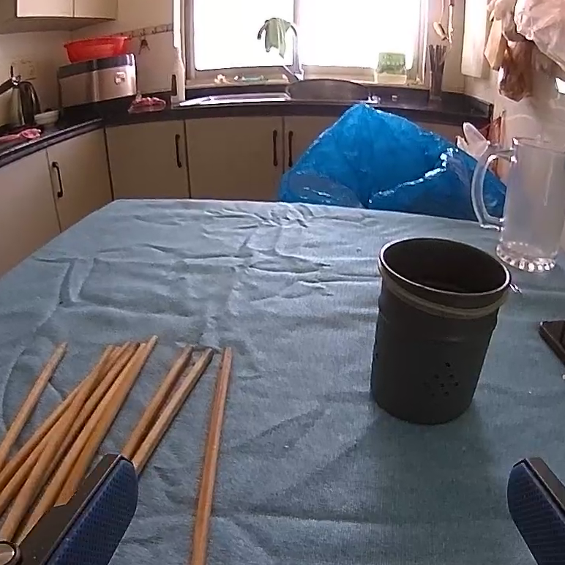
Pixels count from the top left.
If a hand at the photo's centre reaches for the dark holder cup, does it go left or right? Answer in JSON.
=> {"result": "right"}
Between saying the dark holder cup is on the photo's right and saying it is on the photo's left, which is accurate, the first or the second? Answer in JSON.
=> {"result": "the first"}
